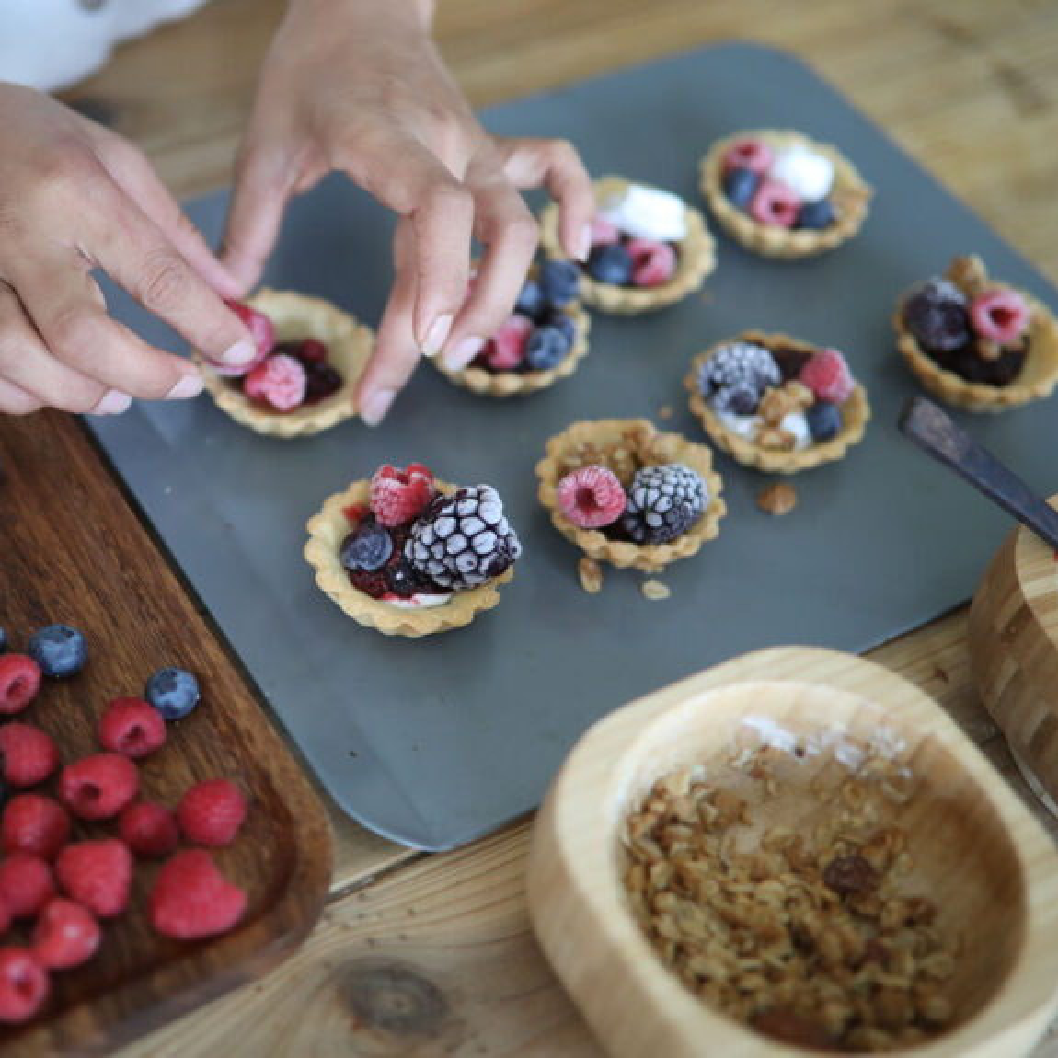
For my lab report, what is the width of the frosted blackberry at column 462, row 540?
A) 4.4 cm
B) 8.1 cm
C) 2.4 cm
C)
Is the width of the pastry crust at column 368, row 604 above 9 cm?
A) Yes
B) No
B)
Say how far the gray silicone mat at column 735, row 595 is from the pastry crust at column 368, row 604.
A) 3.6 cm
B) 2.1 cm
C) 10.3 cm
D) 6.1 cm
C)
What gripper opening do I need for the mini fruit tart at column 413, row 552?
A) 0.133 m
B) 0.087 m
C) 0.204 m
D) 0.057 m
D)
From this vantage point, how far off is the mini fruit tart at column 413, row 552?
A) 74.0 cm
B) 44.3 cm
B)
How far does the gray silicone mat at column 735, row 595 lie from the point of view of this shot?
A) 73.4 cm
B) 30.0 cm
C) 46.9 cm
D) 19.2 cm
C)
